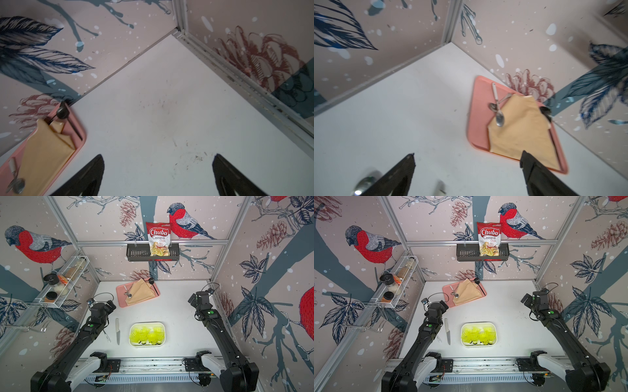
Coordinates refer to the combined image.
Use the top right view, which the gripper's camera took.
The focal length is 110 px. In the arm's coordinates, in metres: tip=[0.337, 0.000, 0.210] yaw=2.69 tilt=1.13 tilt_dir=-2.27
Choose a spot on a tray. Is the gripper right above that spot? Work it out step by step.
Tray: at (481, 101)
Spot straight below the gripper: (429, 169)
Gap right in the picture: about 0.142 m
Gap up in the picture: about 0.195 m
Picture right, in the arm's axes = (cos(yaw), sin(yaw)) = (cos(2.69), sin(2.69)) = (-0.900, 0.436)
Picture up, in the arm's axes = (-sin(yaw), cos(yaw)) = (-0.436, -0.900)
Move = gap right * picture right + gap up * picture up = 0.142 * (-0.900, 0.436) + 0.195 * (-0.436, -0.900) = (-0.213, -0.114) m
Target = tip + move = (0.337, 0.000) + (-0.213, -0.114) = (0.124, -0.114) m
Length of the move = sqrt((-0.213)^2 + (-0.114)^2) = 0.242 m
Lined up (within 0.02 m)? 0.242 >= 0.02, so no
